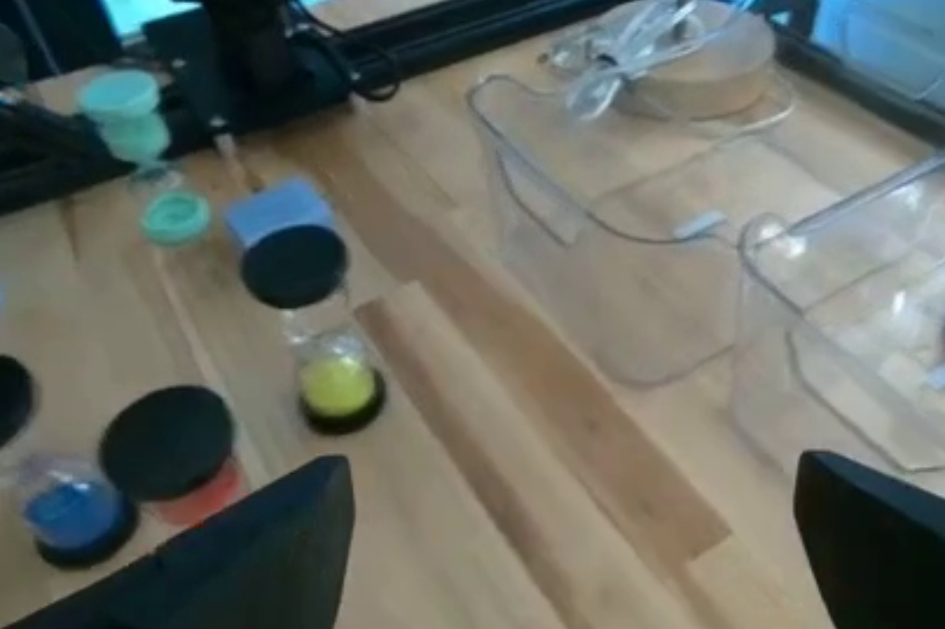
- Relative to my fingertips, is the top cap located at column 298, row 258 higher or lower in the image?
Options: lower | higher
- higher
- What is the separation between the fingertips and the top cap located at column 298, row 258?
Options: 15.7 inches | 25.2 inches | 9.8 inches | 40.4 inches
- 9.8 inches
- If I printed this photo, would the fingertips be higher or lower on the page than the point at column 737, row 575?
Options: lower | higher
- higher
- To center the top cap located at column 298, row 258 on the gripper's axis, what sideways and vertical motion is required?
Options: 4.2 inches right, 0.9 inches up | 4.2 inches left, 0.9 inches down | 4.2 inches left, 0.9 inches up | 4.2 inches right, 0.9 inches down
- 4.2 inches left, 0.9 inches down
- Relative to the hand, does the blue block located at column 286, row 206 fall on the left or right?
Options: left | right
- left
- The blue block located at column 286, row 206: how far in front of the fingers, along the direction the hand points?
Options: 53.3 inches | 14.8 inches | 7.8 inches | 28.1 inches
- 14.8 inches
